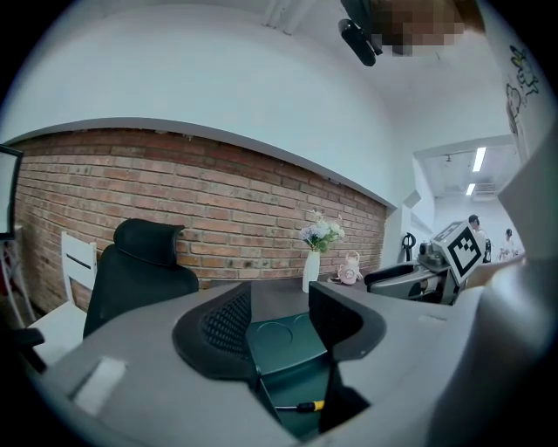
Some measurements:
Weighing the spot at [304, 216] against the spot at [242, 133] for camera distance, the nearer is the spot at [242, 133].
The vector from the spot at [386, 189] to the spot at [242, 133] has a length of 1.287 m.
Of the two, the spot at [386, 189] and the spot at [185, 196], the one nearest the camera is the spot at [185, 196].
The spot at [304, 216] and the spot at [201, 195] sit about 0.571 m from each other.
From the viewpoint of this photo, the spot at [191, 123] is 0.397 m away.
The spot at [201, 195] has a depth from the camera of 0.550 m.
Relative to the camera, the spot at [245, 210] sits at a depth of 0.640 m.
